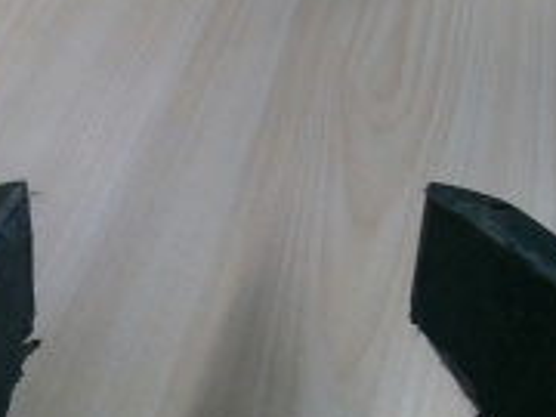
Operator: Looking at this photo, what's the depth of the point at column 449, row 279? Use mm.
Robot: 98 mm
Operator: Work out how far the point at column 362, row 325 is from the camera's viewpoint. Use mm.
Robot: 174 mm
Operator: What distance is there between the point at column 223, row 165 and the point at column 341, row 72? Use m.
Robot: 0.056 m
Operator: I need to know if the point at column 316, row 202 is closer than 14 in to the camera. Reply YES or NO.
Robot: YES
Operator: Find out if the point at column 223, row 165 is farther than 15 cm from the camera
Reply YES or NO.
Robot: YES
